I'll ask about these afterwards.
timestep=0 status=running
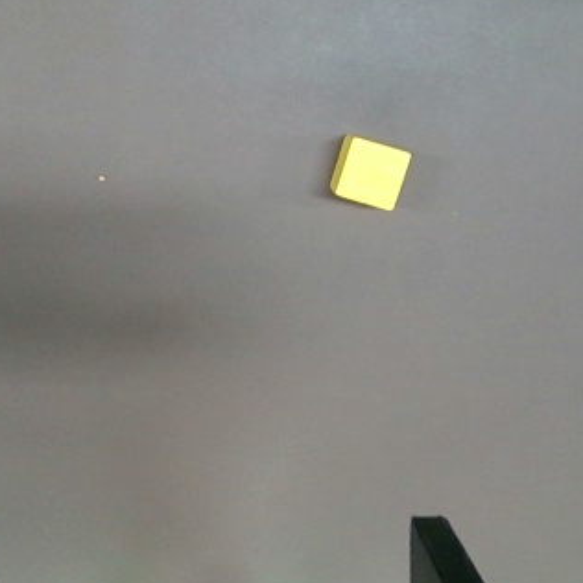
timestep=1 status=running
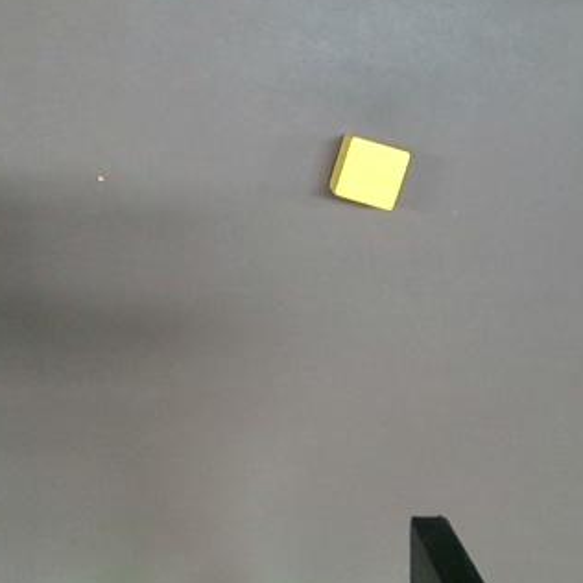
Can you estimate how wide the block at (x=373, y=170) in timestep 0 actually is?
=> Roughly 5.8 centimetres.
